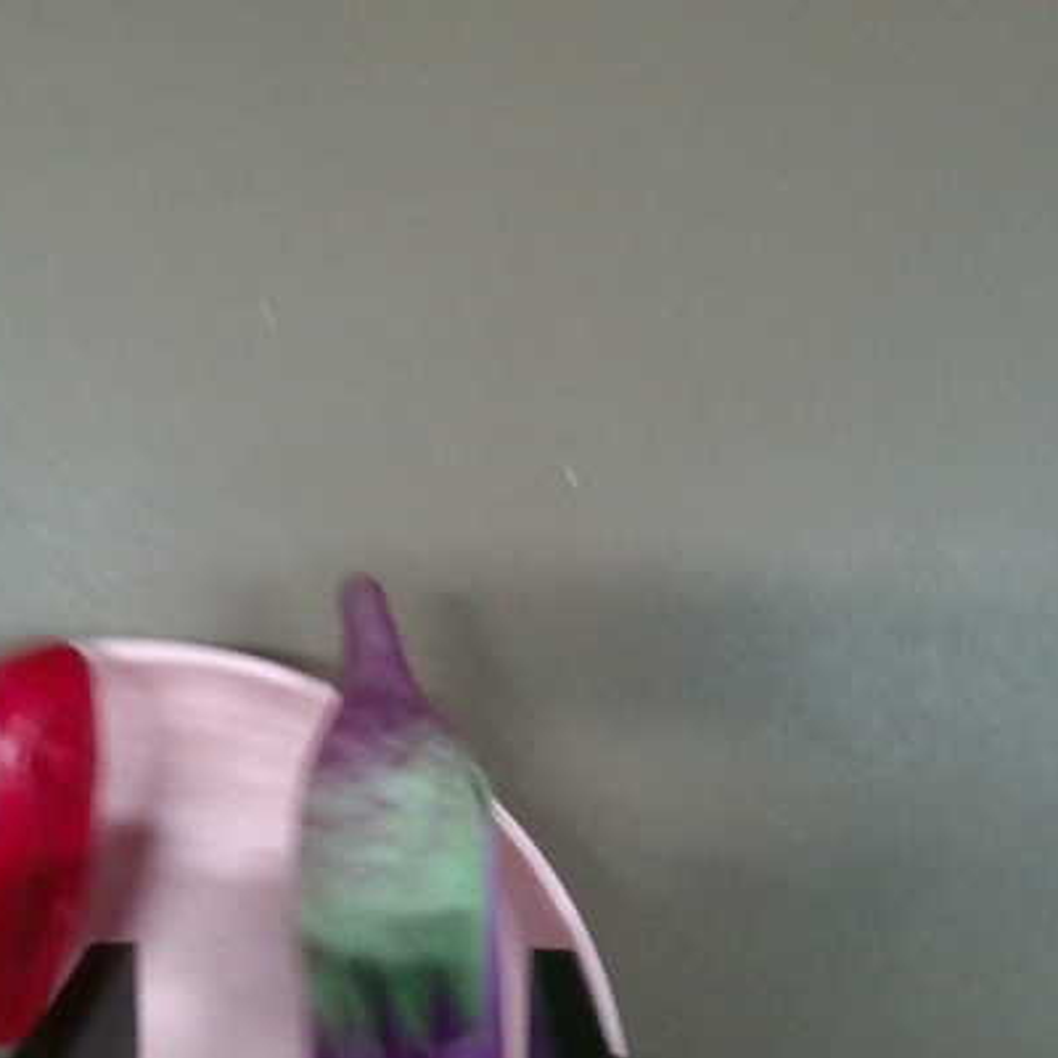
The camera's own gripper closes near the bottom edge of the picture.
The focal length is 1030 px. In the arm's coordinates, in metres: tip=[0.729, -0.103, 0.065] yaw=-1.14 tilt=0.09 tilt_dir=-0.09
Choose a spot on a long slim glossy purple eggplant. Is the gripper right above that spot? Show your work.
Long slim glossy purple eggplant: pixel (392, 982)
Spot straight below the gripper: (330, 1033)
Gap right in the image: about 0.011 m
Gap up in the image: about 0.016 m
Image right, in the arm's axes = (cos(yaw), sin(yaw)) = (cos(-1.14), sin(-1.14)) = (0.418, -0.909)
Image up, in the arm's axes = (-sin(yaw), cos(yaw)) = (0.909, 0.418)
Move = gap right * image right + gap up * image up = 0.011 * (0.418, -0.909) + 0.016 * (0.909, 0.418) = (0.019, -0.003) m
New position = tip + move = (0.729, -0.103) + (0.019, -0.003) = (0.748, -0.106) m
Distance to move = sqrt(0.019^2 + (-0.003)^2) = 0.019 m
Lined up (within 0.02 m)? 0.019 < 0.02, so yes
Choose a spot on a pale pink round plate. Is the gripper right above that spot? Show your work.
Pale pink round plate: pixel (204, 847)
Spot straight below the gripper: (330, 1033)
Gap right in the image: about -0.027 m
Gap up in the image: about 0.019 m
Image right, in the arm's axes = (cos(yaw), sin(yaw)) = (cos(-1.14), sin(-1.14)) = (0.418, -0.909)
Image up, in the arm's axes = (-sin(yaw), cos(yaw)) = (0.909, 0.418)
Move = gap right * image right + gap up * image up = -0.027 * (0.418, -0.909) + 0.019 * (0.909, 0.418) = (0.006, 0.032) m
New position = tip + move = (0.729, -0.103) + (0.006, 0.032) = (0.735, -0.071) m
Distance to move = sqrt(0.006^2 + 0.032^2) = 0.033 m
Lined up (within 0.02 m)? 0.033 >= 0.02, so no
